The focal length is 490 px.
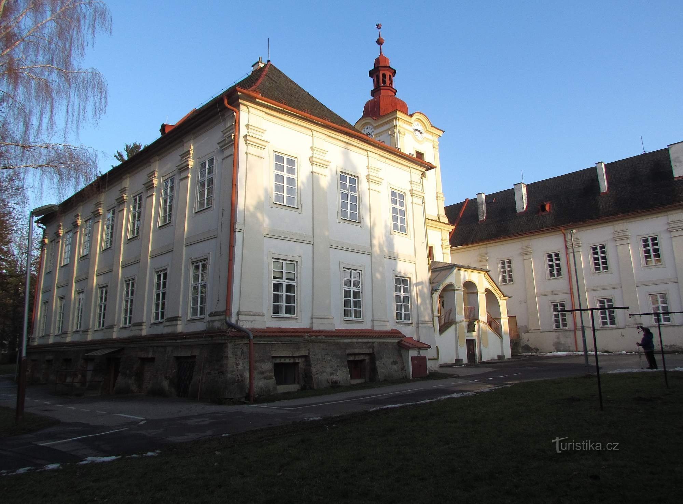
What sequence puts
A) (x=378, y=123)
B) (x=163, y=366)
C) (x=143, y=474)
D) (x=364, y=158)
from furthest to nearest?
1. (x=378, y=123)
2. (x=364, y=158)
3. (x=163, y=366)
4. (x=143, y=474)

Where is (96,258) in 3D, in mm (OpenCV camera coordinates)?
(-12670, 353, 25484)

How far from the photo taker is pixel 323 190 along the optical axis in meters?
19.3

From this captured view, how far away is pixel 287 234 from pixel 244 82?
8.39 metres

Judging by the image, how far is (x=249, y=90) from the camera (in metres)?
17.0

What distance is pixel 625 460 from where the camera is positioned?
18.6 feet

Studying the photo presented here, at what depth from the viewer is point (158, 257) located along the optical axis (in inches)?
794

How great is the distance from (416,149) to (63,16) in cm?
2585

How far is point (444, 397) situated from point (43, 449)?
901 centimetres

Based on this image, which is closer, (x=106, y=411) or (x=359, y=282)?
(x=106, y=411)

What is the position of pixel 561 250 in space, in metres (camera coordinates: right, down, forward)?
(16.61, -0.08, 37.25)

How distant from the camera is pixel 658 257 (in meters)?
32.8

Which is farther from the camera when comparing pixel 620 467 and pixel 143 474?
pixel 143 474

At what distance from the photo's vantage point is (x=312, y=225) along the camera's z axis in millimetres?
18547

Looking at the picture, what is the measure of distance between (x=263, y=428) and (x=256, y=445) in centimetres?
145

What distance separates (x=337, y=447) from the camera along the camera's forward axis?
7.44m

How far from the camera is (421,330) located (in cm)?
2212

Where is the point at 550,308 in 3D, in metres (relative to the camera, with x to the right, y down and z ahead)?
(15.82, 4.27, 37.34)

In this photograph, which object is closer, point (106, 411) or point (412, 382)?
point (106, 411)

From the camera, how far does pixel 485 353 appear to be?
99.0 ft

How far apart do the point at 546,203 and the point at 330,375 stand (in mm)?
29305

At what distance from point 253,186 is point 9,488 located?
1194cm

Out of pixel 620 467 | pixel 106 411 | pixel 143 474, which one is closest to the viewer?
pixel 620 467
